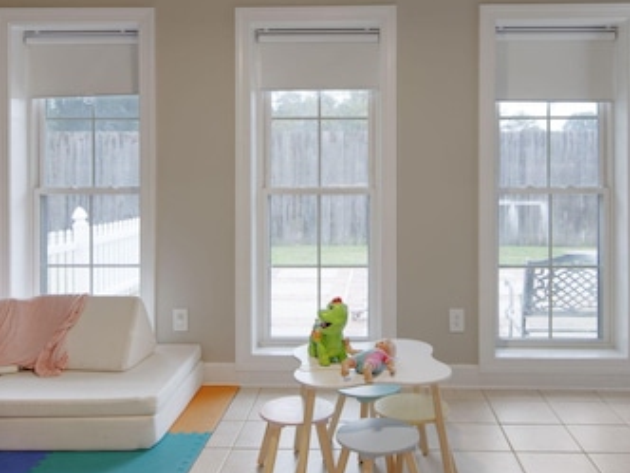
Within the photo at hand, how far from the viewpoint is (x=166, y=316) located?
3461mm

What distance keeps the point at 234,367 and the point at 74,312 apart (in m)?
0.91

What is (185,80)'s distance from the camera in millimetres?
3290

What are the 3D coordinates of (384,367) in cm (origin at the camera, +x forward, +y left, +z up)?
(227, -27, -49)

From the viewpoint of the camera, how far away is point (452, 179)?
3.20 meters

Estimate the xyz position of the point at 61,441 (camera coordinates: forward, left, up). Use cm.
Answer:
(271, 108, -86)

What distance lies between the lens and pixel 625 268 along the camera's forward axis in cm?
319

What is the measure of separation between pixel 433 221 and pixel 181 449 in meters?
1.68

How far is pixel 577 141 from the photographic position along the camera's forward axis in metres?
3.29

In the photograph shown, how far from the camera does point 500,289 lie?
342 centimetres

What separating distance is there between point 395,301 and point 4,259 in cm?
223

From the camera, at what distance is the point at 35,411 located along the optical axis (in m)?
2.71

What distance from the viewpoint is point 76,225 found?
12.0 feet

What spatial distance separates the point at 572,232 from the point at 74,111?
306 cm

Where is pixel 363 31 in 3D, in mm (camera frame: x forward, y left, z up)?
(3219, -279, 1179)

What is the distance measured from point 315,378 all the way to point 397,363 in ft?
1.12

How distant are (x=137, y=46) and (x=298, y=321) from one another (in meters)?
1.88

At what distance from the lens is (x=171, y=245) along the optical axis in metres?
3.41
